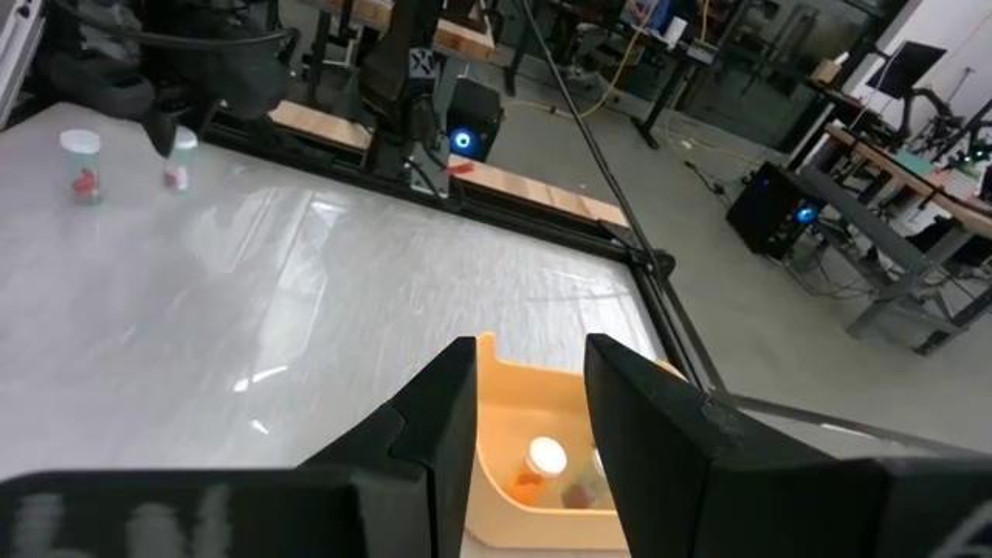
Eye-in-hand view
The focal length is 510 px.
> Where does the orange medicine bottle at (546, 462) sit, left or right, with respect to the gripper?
Right.
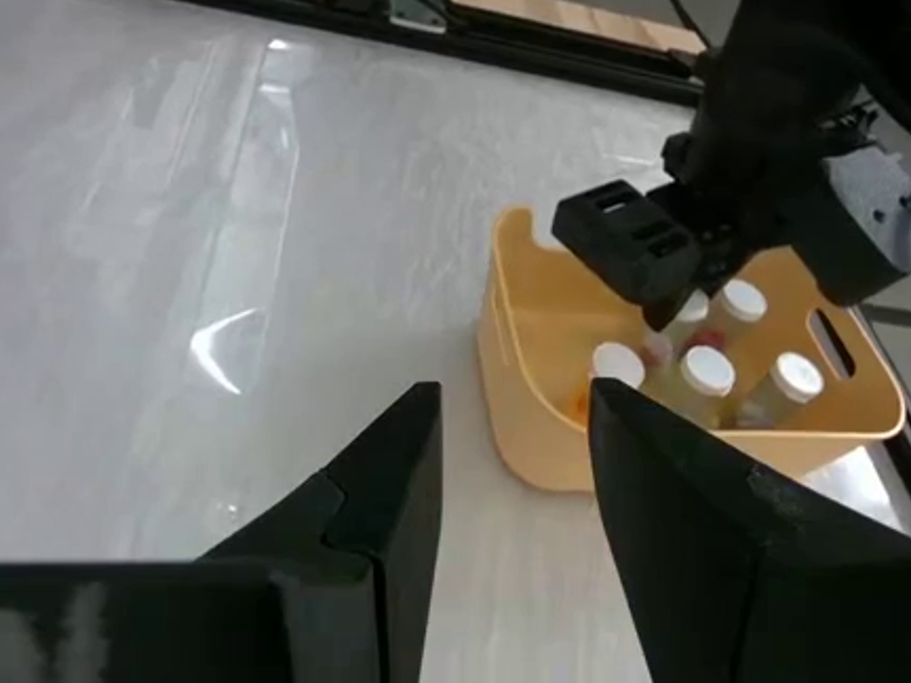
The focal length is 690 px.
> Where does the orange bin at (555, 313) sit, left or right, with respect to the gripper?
Right.
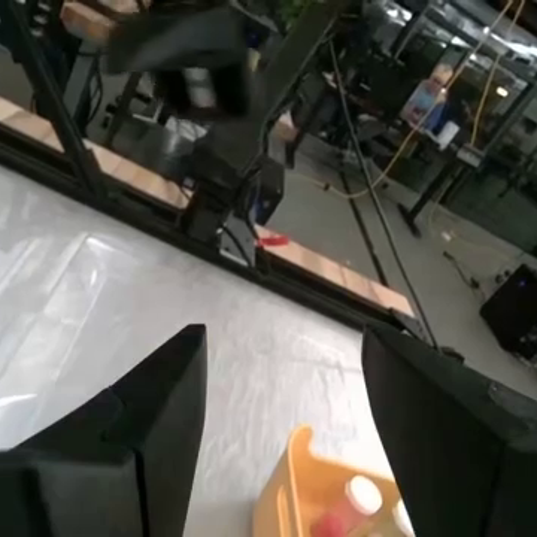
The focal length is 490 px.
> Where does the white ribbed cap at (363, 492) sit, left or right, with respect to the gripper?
Right.
